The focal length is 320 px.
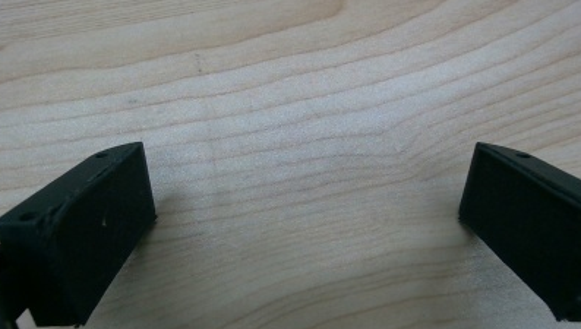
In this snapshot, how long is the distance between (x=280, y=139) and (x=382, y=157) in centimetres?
3.4

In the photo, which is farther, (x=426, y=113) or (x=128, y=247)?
(x=426, y=113)

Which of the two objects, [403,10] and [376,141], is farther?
[403,10]

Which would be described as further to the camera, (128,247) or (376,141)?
(376,141)

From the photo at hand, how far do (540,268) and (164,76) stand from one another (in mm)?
120

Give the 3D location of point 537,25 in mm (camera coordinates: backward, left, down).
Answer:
(-128, -100, -56)

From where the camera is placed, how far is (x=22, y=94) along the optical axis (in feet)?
0.355

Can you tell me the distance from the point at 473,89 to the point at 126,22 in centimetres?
13.3

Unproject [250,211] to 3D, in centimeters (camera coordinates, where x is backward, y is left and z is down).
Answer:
(-9.6, 1.2, 1.4)

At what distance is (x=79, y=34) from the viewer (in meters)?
0.119

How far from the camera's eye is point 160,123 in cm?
10.6

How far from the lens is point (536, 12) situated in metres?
0.131

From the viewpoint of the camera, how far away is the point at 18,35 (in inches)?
4.62

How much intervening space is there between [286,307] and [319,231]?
0.076 feet

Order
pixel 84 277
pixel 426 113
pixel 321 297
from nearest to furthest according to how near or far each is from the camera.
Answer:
pixel 84 277, pixel 321 297, pixel 426 113

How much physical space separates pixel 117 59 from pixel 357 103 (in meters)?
0.088

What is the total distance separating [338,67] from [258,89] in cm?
3.1

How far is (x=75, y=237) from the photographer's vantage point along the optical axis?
0.188 feet

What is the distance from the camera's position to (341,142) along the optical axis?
106 mm

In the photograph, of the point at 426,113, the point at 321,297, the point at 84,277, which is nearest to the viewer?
the point at 84,277

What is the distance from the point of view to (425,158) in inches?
4.12

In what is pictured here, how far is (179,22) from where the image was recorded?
122 millimetres

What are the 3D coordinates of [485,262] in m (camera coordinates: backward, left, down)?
(-0.093, -0.057, 0.029)
